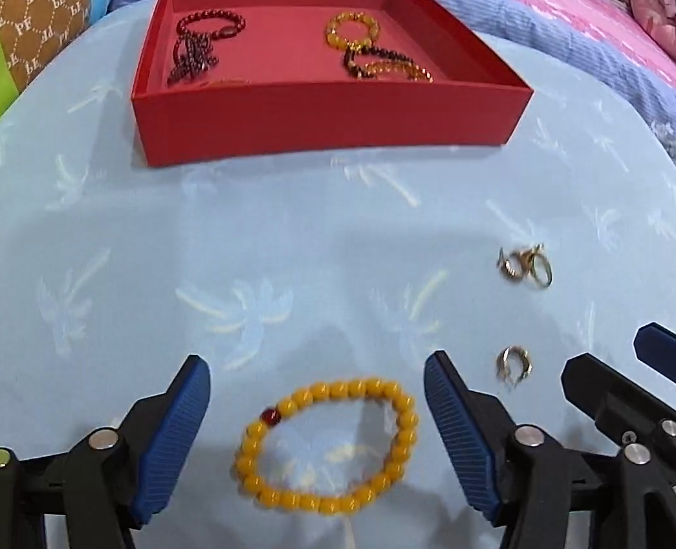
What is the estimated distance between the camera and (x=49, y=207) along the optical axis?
174 mm

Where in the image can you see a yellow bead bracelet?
(327, 448)

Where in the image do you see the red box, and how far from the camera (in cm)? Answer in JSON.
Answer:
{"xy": [314, 125], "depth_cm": 20.5}

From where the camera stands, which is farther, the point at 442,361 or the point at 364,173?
the point at 364,173

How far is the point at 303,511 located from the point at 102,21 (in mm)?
448

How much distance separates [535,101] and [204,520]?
394 mm

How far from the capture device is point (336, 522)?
129mm

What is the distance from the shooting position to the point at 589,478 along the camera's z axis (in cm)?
6.5

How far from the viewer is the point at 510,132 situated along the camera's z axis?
0.249 metres

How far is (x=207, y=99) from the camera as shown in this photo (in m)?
0.171

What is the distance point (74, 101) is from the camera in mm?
220

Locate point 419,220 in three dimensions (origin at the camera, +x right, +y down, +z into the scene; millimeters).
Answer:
(44, -28, 209)

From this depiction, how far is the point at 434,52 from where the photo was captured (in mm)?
309

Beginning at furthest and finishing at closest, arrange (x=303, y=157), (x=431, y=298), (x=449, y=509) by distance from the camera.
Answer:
(x=303, y=157)
(x=431, y=298)
(x=449, y=509)

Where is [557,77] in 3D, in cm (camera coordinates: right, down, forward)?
(25.5, -21.9, 36.4)

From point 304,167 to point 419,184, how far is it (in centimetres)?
6.7

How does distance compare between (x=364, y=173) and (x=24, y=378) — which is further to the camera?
(x=364, y=173)

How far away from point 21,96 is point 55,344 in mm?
226

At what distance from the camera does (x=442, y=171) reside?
234mm
